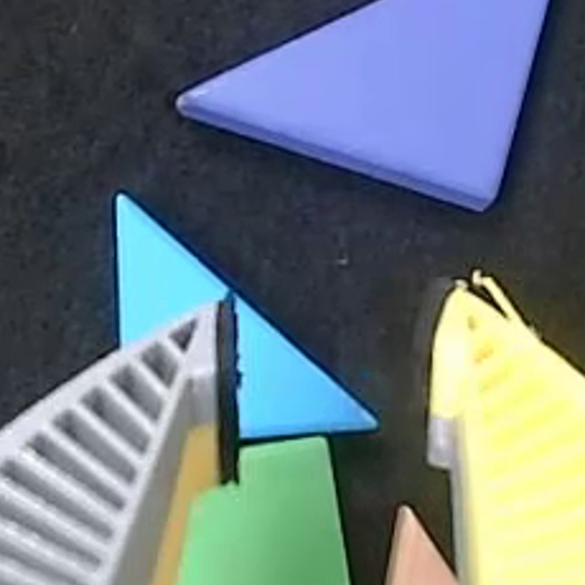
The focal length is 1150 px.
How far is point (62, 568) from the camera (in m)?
0.089
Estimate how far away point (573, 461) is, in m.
0.110
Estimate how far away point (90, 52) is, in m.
0.172
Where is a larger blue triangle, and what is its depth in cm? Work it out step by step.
Position in the image: (403, 92)
Edges: (369, 3), (466, 208)
Size in the image = sqrt((466 - 369)^2 + (208 - 3)^2) = 227 px
Real size: about 3.3 cm
Depth = focal length * real size / size in the image = 1150 * 3.3 / 227 = 16.7 cm
